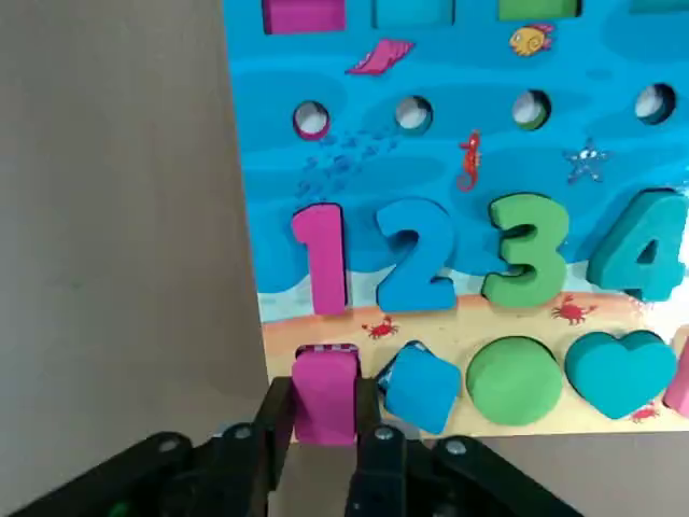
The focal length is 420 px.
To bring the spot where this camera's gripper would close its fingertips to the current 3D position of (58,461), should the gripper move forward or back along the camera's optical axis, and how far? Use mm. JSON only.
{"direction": "forward", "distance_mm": 30}

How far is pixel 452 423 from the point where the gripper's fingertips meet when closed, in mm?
55

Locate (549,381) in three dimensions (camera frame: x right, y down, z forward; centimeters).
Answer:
(7.7, 4.4, 15.7)

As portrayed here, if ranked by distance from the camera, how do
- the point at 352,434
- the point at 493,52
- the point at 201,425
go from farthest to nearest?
1. the point at 201,425
2. the point at 352,434
3. the point at 493,52

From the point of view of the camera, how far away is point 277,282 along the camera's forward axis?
155mm

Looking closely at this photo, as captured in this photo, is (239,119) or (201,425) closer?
(239,119)

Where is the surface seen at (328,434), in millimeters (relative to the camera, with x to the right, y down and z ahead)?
(-6, 63, 154)

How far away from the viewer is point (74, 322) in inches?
6.51

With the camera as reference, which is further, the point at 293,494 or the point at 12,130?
the point at 293,494

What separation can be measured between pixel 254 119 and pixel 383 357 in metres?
0.098

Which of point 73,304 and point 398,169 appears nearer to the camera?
point 398,169

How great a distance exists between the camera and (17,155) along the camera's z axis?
0.480 ft

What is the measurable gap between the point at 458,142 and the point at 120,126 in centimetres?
11.6

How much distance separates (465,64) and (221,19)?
0.079 metres

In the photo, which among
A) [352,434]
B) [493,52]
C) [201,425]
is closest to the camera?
[493,52]

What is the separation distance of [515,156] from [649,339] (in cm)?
8.6

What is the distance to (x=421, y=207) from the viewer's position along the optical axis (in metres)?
0.142

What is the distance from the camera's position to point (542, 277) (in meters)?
0.147

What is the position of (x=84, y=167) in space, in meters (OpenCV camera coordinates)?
(-0.093, -0.034, 0.147)

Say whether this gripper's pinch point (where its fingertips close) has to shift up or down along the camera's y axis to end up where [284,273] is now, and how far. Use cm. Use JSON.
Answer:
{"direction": "up", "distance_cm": 4.7}

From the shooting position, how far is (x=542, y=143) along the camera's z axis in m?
0.139

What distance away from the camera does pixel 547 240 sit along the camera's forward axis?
5.62 inches

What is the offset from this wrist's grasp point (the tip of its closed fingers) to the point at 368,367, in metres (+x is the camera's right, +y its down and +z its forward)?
(0.017, -0.010, 0.007)

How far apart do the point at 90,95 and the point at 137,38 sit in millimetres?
25

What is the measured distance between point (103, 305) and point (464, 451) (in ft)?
0.465

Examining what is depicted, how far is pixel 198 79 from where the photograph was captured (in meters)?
0.138

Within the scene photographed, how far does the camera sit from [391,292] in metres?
0.150
